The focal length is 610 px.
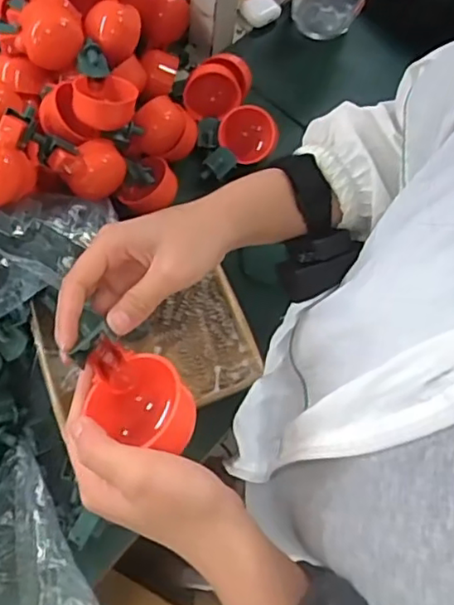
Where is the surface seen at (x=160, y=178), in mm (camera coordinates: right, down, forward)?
(-71, -132, 627)

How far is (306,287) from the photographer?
442 mm

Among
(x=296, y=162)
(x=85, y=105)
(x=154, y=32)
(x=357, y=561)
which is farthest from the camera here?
(x=154, y=32)

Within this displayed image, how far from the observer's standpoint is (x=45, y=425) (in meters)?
0.565

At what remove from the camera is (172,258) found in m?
0.373

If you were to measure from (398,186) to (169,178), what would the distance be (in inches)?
10.94

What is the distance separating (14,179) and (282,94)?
0.347 meters

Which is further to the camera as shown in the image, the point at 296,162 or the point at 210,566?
the point at 296,162

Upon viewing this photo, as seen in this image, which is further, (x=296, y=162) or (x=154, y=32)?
(x=154, y=32)

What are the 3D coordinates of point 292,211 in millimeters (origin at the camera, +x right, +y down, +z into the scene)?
(45, -65, 425)

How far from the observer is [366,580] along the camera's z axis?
0.302 m

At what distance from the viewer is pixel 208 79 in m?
0.641

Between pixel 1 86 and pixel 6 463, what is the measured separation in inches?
13.83

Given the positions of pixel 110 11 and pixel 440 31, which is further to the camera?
pixel 440 31

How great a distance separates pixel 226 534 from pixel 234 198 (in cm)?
20.0

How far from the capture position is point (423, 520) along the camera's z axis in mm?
274

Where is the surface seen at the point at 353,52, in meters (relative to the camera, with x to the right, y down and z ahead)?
(0.155, -0.307, 0.724)

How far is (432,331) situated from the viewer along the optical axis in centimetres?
28.5

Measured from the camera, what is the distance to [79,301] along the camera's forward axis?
0.368m

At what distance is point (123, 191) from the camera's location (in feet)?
2.059

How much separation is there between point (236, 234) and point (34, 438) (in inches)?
11.23

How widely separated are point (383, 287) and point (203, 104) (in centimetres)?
42.8

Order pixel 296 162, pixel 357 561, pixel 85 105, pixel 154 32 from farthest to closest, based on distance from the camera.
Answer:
pixel 154 32 → pixel 85 105 → pixel 296 162 → pixel 357 561
